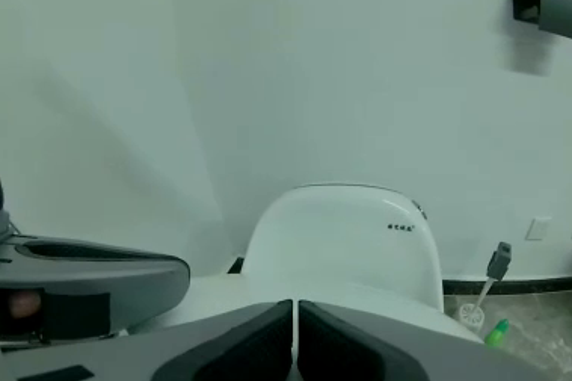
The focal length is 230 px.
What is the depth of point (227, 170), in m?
0.857
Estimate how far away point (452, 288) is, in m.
0.806
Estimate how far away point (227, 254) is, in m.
1.011
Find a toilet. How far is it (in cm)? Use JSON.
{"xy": [355, 235], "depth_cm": 43.9}
